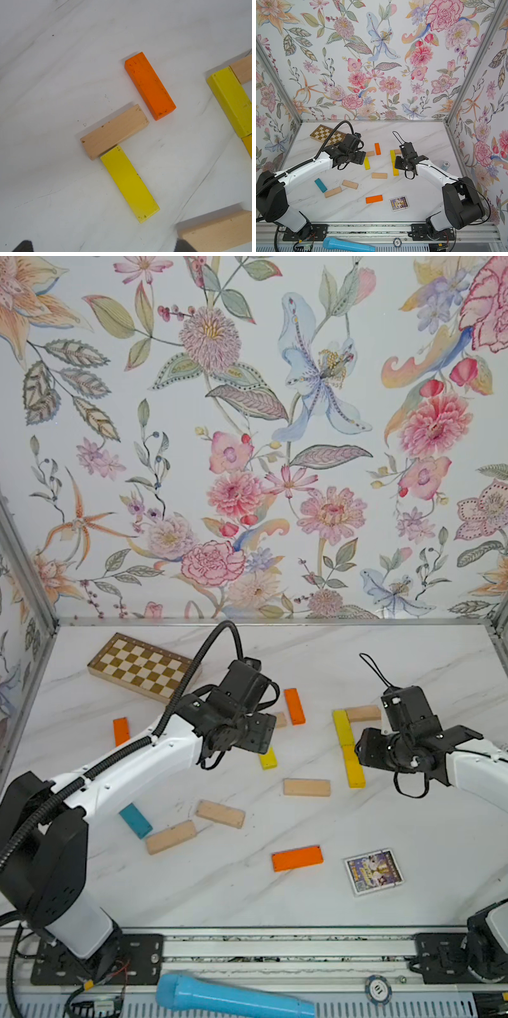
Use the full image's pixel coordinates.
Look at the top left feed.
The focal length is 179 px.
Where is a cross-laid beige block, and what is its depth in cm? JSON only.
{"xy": [114, 131], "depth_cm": 23.1}
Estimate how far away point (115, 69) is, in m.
0.261
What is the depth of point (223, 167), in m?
0.234
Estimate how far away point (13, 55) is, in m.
0.269
